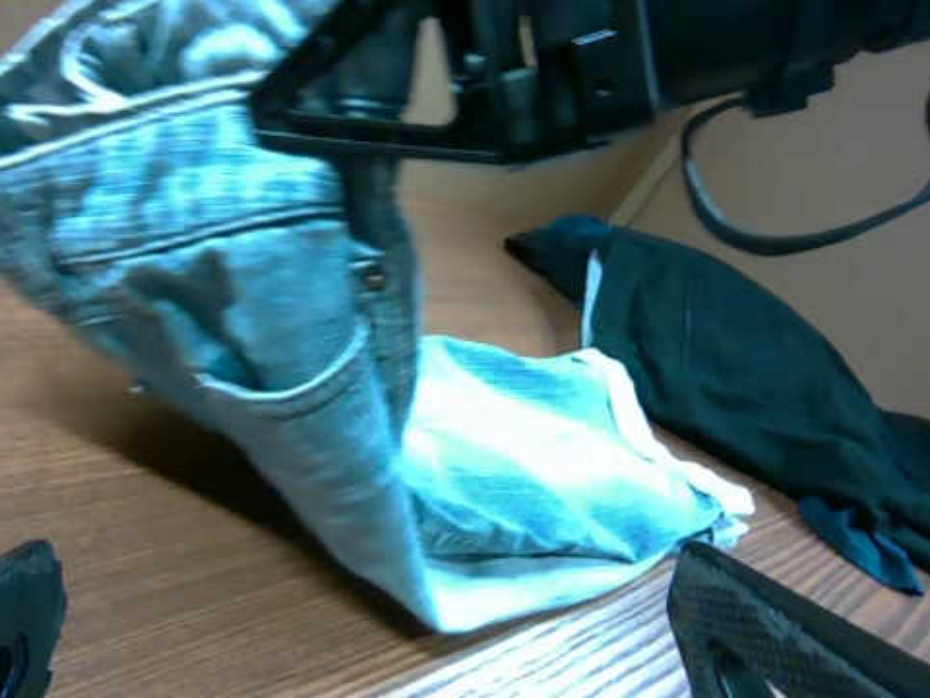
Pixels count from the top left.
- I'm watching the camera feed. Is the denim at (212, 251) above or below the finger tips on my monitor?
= above
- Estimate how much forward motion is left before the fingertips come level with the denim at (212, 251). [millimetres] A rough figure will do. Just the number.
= 119
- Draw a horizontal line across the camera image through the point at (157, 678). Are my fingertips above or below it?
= above
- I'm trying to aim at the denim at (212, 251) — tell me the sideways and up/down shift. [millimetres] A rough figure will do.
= left by 50 and up by 14
